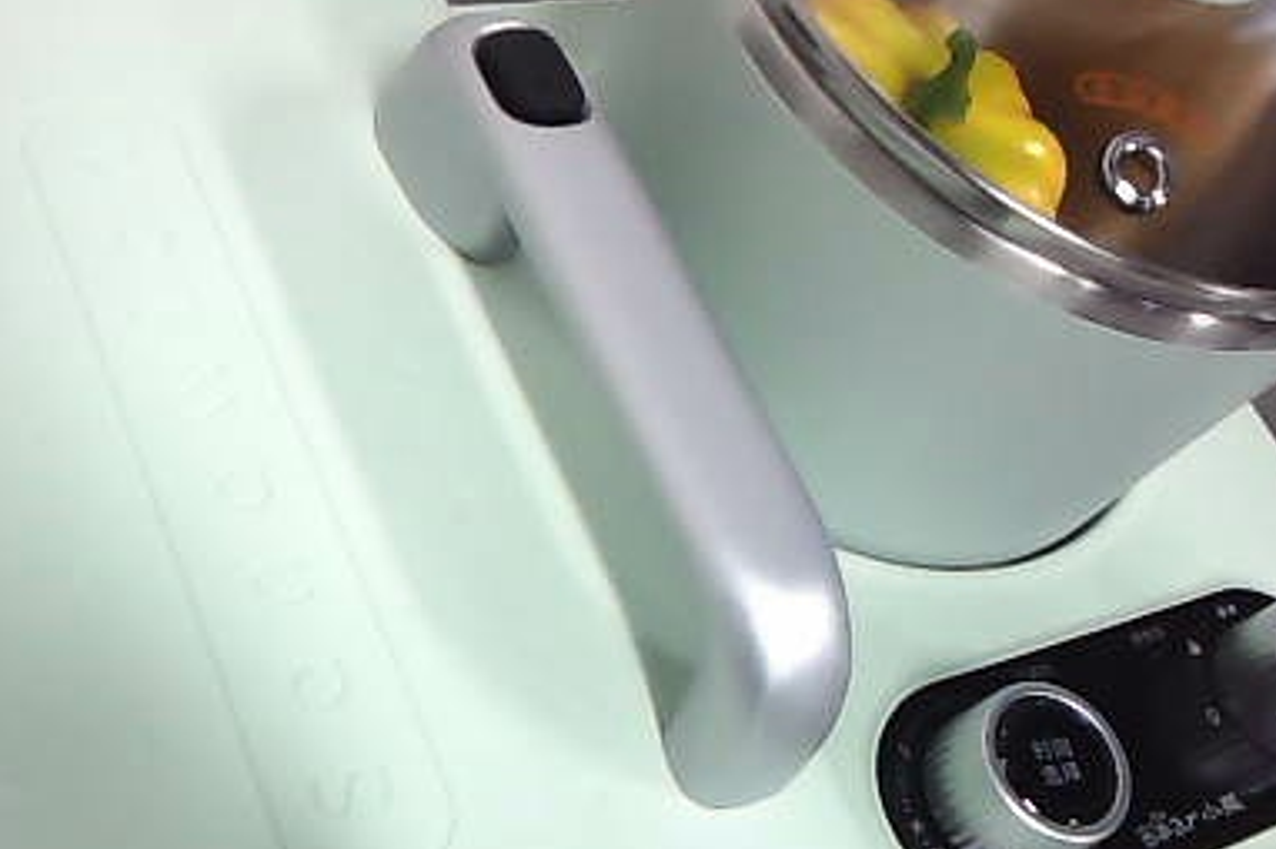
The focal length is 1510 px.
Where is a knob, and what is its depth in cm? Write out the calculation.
Position in the image: (1023, 773)
Endpoints: (943, 831), (1111, 728)
Apparent size = sqrt((1111 - 943)**2 + (831 - 728)**2) = 197 px
Real size ~ 3.9 cm
Distance from the camera = focal length * real size / apparent size = 1510 * 3.9 / 197 = 29.9 cm
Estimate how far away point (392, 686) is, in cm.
23.6
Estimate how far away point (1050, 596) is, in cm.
33.1
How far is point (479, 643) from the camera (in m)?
0.244
